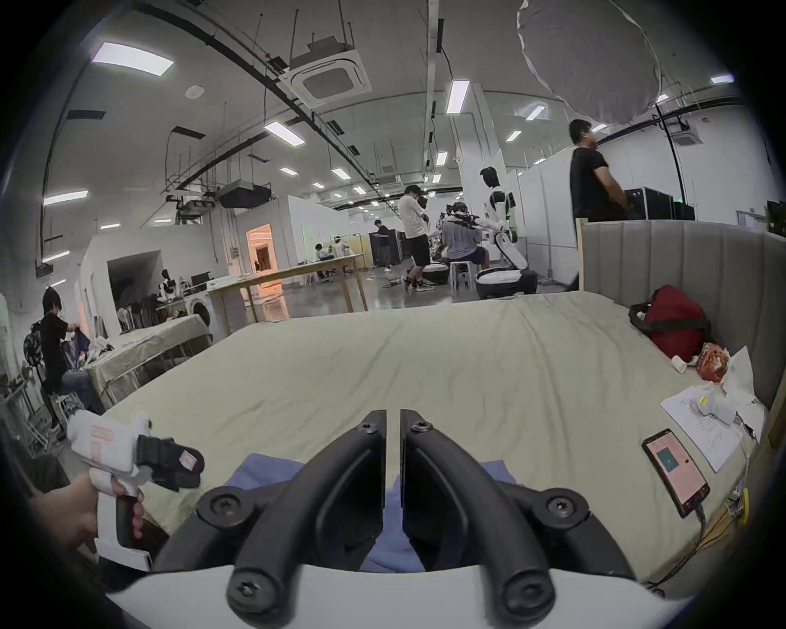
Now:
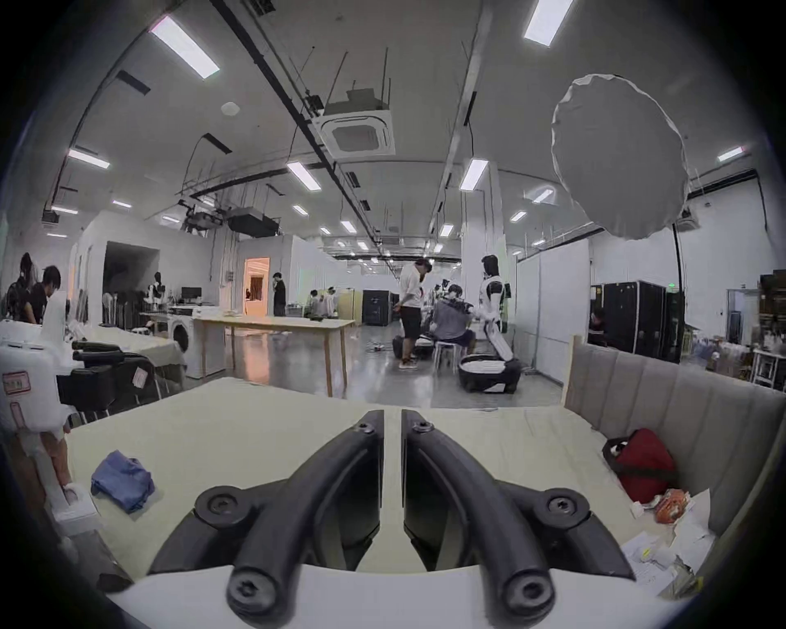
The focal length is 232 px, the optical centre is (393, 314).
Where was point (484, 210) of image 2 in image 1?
[476, 132]
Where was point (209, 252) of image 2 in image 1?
[209, 236]
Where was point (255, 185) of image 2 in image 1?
[238, 158]
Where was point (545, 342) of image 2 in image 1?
[558, 251]
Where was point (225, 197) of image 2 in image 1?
[211, 179]
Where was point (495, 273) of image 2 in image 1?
[496, 184]
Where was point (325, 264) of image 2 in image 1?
[326, 216]
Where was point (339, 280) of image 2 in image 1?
[343, 229]
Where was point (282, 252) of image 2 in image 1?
[281, 215]
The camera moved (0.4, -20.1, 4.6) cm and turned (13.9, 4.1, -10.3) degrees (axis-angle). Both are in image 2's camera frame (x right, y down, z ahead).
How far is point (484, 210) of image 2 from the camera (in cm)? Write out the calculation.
In image 1: (476, 132)
Lens distortion: too large to triangulate
Estimated depth ≈ 560.6 cm
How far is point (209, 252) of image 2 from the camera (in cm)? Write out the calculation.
In image 1: (209, 236)
Lens distortion: too large to triangulate
Estimated depth ≈ 599.6 cm
